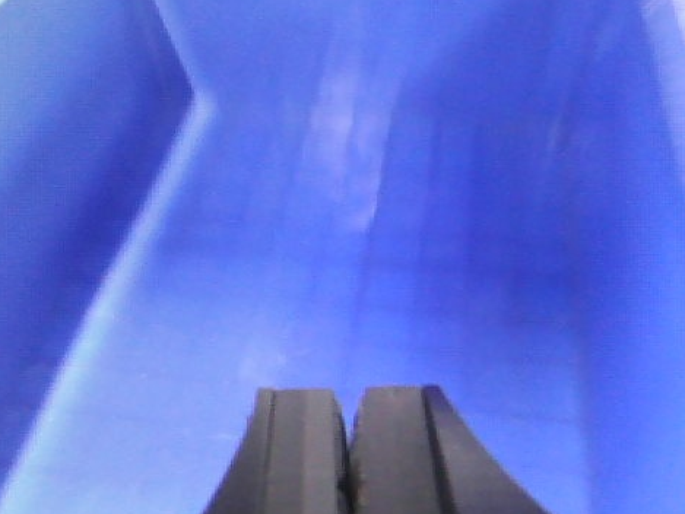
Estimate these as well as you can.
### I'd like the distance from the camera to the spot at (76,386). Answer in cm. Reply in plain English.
Along the camera's viewing axis, the spot at (76,386) is 40.7 cm out.

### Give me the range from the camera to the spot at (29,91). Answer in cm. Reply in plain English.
The spot at (29,91) appears at a camera distance of 40.5 cm.

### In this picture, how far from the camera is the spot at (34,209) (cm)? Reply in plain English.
Measured from the camera, the spot at (34,209) is 41.7 cm away.

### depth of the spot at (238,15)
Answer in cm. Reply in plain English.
The spot at (238,15) sits 52.8 cm from the camera.

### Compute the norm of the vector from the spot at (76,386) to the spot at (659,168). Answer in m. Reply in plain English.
The 3D distance between the spot at (76,386) and the spot at (659,168) comes to 0.318 m.

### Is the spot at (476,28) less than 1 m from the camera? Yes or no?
Yes.

